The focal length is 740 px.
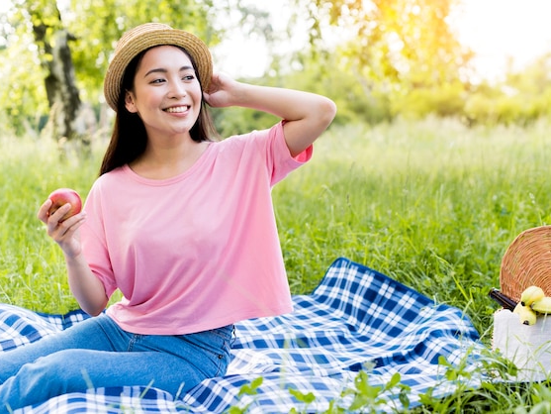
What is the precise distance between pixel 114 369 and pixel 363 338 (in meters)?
1.48

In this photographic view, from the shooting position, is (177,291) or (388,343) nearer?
(177,291)

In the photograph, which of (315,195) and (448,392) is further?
(315,195)

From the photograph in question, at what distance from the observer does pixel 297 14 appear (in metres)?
7.29

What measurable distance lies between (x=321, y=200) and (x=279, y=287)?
8.31 ft

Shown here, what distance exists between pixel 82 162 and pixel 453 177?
11.3 feet

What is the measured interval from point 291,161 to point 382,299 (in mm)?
1357

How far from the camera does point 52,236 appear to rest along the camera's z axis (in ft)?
7.63

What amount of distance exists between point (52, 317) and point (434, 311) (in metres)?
1.81

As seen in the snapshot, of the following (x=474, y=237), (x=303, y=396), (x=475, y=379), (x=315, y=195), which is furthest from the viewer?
(x=315, y=195)

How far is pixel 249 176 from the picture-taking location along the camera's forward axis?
2618mm

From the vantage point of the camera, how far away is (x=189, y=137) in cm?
269

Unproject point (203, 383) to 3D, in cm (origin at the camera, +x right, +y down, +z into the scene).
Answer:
(-25, 60, 252)

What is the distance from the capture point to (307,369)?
294 cm

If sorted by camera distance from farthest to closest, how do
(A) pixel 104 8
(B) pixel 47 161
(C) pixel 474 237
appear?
(A) pixel 104 8 > (B) pixel 47 161 > (C) pixel 474 237

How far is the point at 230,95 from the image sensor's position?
104 inches

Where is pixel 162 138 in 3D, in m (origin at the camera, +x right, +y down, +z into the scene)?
(-0.40, -0.25, 2.63)

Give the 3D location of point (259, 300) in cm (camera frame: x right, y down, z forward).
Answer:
(-6, 33, 257)

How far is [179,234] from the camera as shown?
2.48 metres

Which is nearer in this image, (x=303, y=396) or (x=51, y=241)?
(x=303, y=396)

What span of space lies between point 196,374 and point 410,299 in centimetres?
143

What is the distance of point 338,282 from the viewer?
3.95 meters

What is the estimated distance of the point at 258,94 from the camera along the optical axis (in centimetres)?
259
